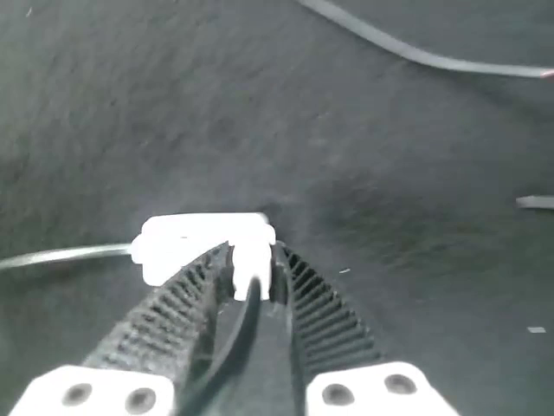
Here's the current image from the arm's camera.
(1) How far from the point at column 541, row 162 is the outlet socket at column 196, row 239? No need to be exact.
Solution: Just about 14 cm.
(2) Let me know the depth of the point at column 41, row 333. No need to be exact.
Solution: 19 cm, roughly.
(3) How far into the scene is the outlet socket at column 196, row 239, counting from the camera? No need to be exact.
Solution: Around 14 cm.
(4) How much distance separates the camera from the point at column 125, row 222? No need to be exact.
Solution: That's 18 cm.
(5) How far does the camera sit from the point at column 541, row 162? No need to be exact.
Solution: Somewhere near 15 cm.
(6) Please report the distance between the lens and the point at column 345, row 263. No need to be exact.
Solution: It's roughly 16 cm from the lens.
